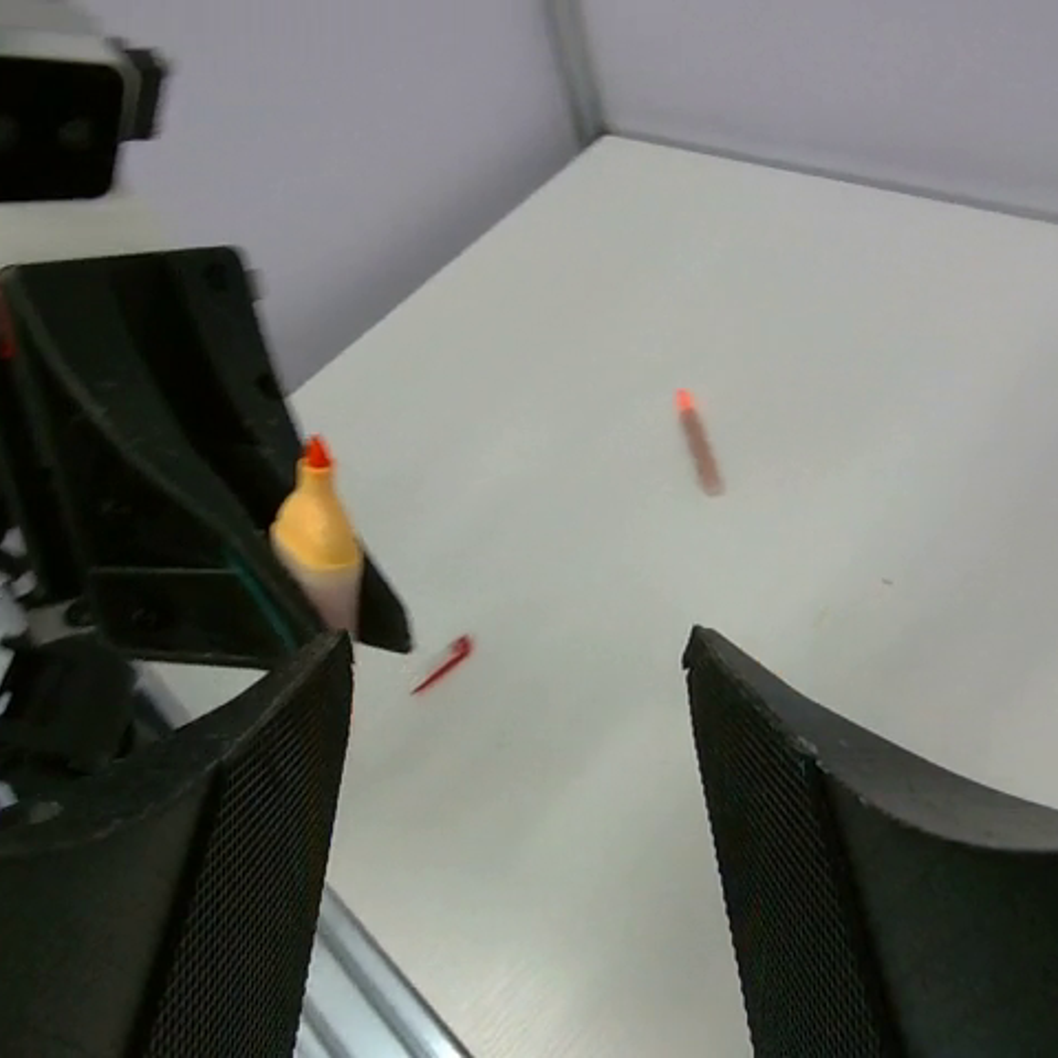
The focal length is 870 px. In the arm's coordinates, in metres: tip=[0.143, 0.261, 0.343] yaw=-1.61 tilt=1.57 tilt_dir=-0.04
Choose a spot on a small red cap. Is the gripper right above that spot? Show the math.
Small red cap: at (318, 457)
Where the gripper would land: (725, 1028)
Error right in the image ≈ -0.040 m
Error up in the image ≈ 0.049 m
Image right, in the arm's axes = (cos(yaw), sin(yaw)) = (cos(-1.61), sin(-1.61)) = (-0.039, -0.999)
Image up, in the arm's axes = (-sin(yaw), cos(yaw)) = (0.999, -0.039)
Move = error right × image right + error up × image up = -0.040 × (-0.039, -0.999) + 0.049 × (0.999, -0.039) = (0.051, 0.038) m
New position = tip + move = (0.143, 0.261) + (0.051, 0.038) = (0.194, 0.299) m
Length of the move = √(0.051² + 0.038²) = 0.064 m
Lined up (within 0.02 m)? 0.064 ≥ 0.02, so no
